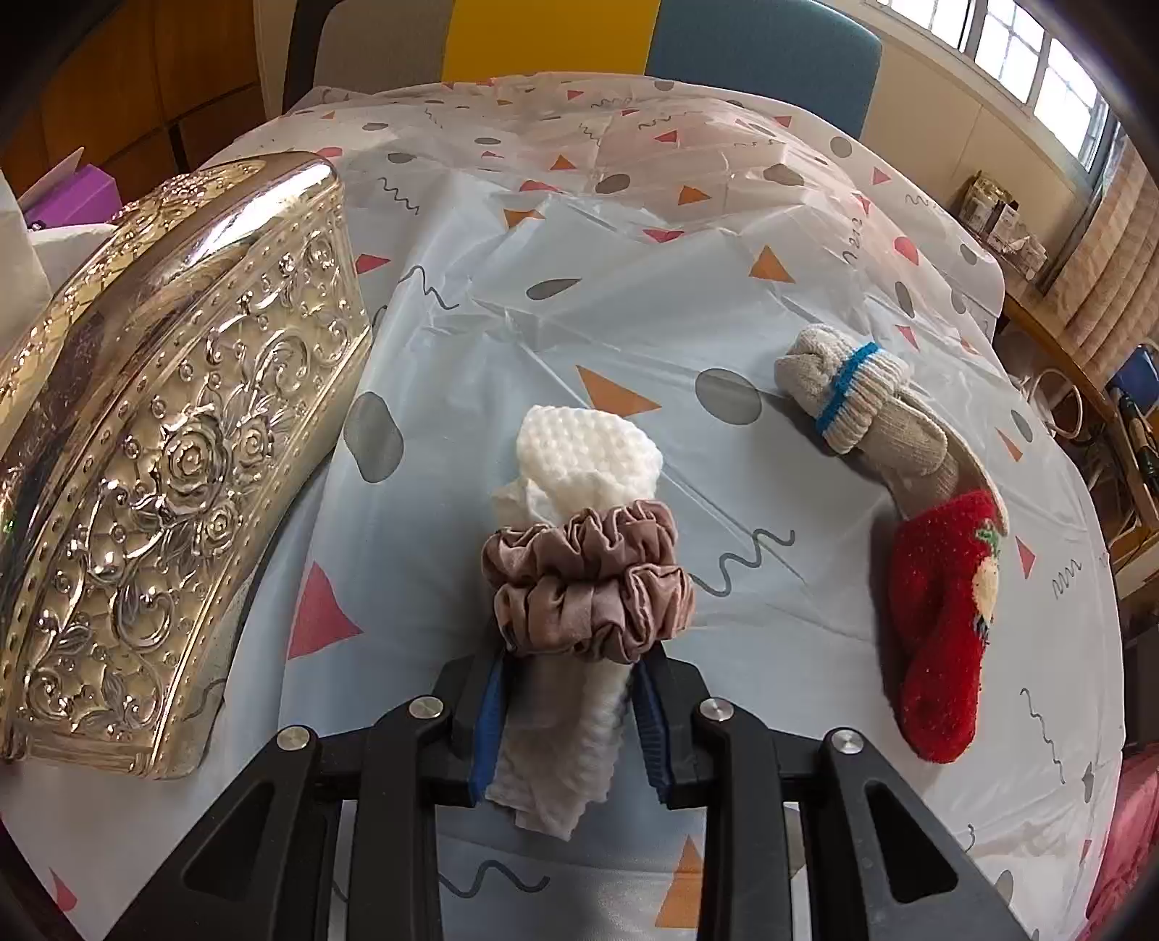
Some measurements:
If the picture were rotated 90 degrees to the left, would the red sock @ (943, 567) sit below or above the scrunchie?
above
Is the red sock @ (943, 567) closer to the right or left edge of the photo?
right
